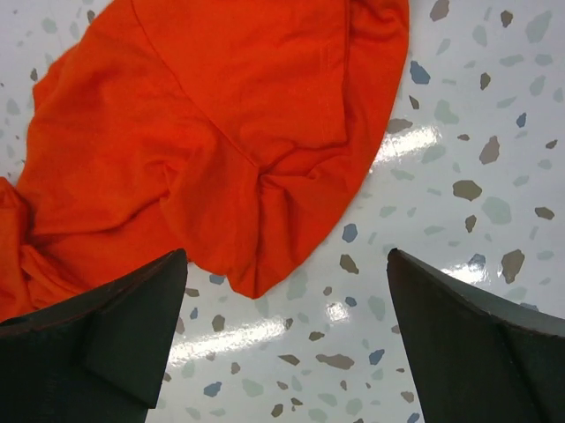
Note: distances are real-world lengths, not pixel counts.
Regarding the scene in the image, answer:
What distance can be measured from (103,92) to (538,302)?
39.8cm

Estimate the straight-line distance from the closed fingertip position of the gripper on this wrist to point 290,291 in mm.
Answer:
153

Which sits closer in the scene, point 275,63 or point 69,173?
point 275,63

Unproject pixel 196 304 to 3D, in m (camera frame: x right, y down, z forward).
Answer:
(-0.084, 0.079, 0.312)

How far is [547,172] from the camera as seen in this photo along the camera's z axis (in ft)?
0.847

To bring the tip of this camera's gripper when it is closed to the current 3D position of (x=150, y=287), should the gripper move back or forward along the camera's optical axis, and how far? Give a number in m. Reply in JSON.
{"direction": "back", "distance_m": 0.039}

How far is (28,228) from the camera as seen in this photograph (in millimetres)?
318

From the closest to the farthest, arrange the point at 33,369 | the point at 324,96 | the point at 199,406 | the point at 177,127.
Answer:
the point at 33,369 → the point at 324,96 → the point at 177,127 → the point at 199,406

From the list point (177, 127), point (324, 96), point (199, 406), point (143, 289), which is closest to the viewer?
point (143, 289)

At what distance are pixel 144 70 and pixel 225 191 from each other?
5.28 inches

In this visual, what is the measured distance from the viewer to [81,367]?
7.4 centimetres

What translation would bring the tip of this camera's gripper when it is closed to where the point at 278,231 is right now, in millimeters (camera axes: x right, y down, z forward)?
(-7, -7, 124)

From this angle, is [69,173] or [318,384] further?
[69,173]

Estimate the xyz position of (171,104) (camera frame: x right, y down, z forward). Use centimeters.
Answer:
(-9.8, -9.4, 28.7)

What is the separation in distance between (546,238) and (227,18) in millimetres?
305

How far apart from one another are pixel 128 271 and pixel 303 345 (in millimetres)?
162

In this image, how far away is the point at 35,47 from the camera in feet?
1.112

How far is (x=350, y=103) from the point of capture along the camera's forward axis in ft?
0.894

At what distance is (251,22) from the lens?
278mm

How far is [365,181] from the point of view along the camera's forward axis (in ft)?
0.928

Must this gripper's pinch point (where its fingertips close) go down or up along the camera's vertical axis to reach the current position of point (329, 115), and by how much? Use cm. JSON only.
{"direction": "up", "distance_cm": 9.5}

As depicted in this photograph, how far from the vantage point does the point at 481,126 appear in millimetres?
266

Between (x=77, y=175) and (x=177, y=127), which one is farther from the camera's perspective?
(x=77, y=175)

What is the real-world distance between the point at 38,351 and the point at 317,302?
0.245m

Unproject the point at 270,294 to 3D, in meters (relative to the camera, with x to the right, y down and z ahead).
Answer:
(-0.016, 0.067, 0.299)

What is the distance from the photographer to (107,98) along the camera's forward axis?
0.309 meters

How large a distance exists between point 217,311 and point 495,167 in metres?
0.257
